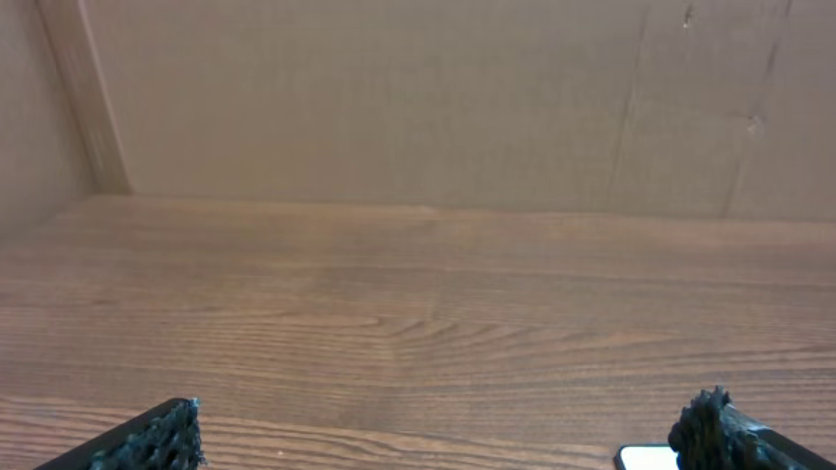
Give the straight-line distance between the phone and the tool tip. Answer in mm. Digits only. 42
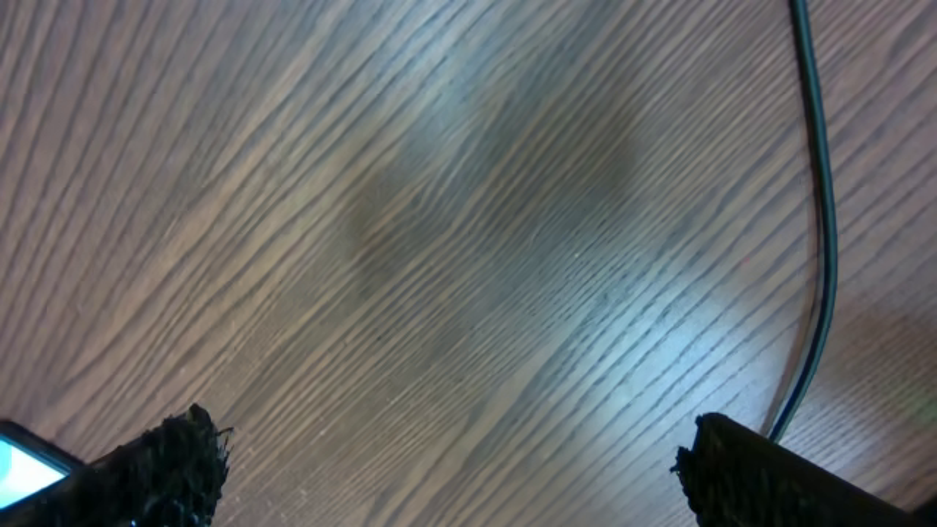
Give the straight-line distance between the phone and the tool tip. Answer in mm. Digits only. 284
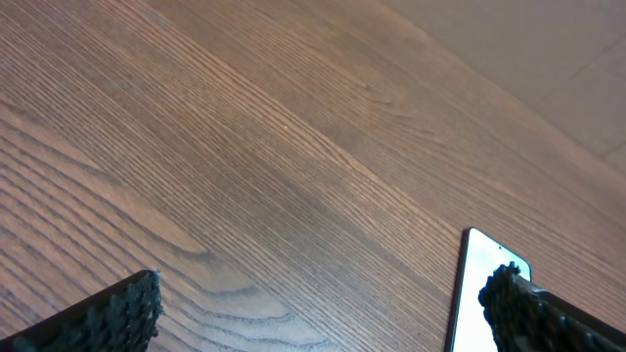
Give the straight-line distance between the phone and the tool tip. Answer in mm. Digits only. 273
